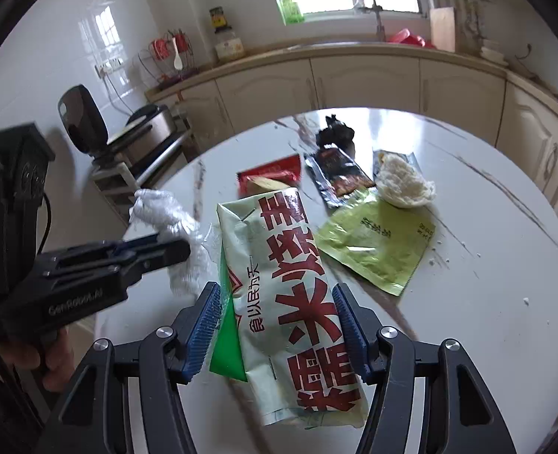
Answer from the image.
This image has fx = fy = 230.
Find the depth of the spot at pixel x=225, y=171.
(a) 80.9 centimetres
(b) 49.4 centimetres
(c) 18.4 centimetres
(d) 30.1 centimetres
(d) 30.1 centimetres
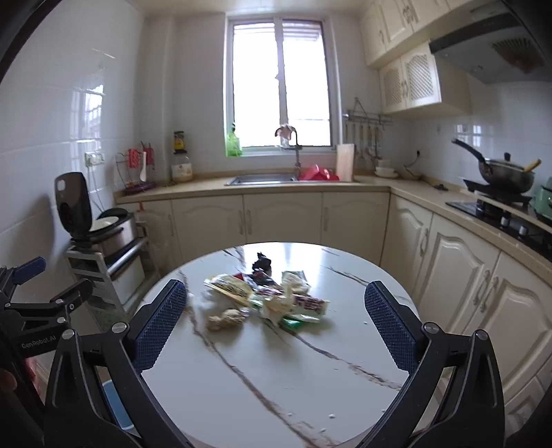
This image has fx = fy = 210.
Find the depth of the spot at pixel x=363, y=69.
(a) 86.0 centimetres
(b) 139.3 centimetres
(b) 139.3 centimetres
